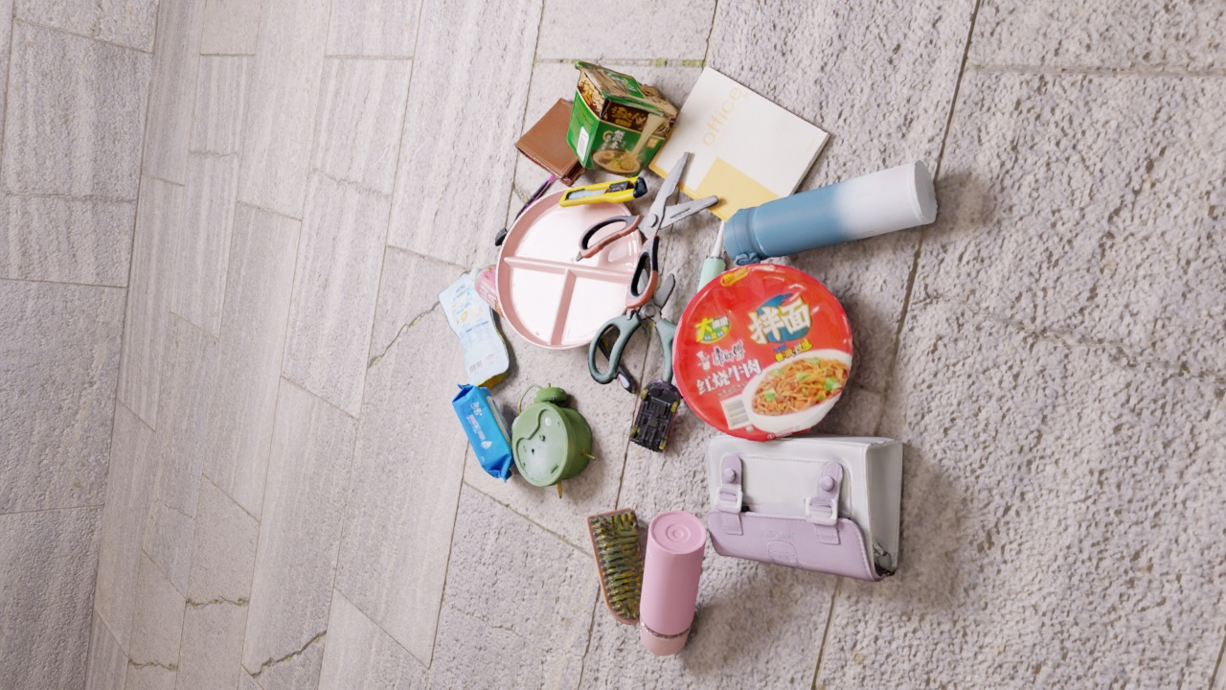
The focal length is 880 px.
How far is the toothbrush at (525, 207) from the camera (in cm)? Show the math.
Opposite edges: (554, 174), (494, 244)
Actual size across the line of sight ≈ 13.7 cm
Apparent size = √((554 - 494)² + (244 - 174)²) = 92 px
Distance = focal length × actual size / apparent size = 880 × 13.7 / 92 = 131.0 cm
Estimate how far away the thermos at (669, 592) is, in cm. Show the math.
Opposite edges: (680, 511), (661, 655)
Actual size across the line of sight ≈ 17.1 cm
Apparent size = √((680 - 661)² + (655 - 511)²) = 145 px
Distance = focal length × actual size / apparent size = 880 × 17.1 / 145 = 103.8 cm
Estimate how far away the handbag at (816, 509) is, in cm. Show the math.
Opposite edges: (704, 518), (900, 517)
Actual size across the line of sight ≈ 20.9 cm
Apparent size = √((900 - 704)² + (518 - 517)²) = 196 px
Distance = focal length × actual size / apparent size = 880 × 20.9 / 196 = 93.8 cm
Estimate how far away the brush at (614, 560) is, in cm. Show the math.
Opposite edges: (610, 511), (634, 625)
Actual size across the line of sight ≈ 15.1 cm
Apparent size = √((634 - 610)² + (625 - 511)²) = 116 px
Distance = focal length × actual size / apparent size = 880 × 15.1 / 116 = 114.6 cm
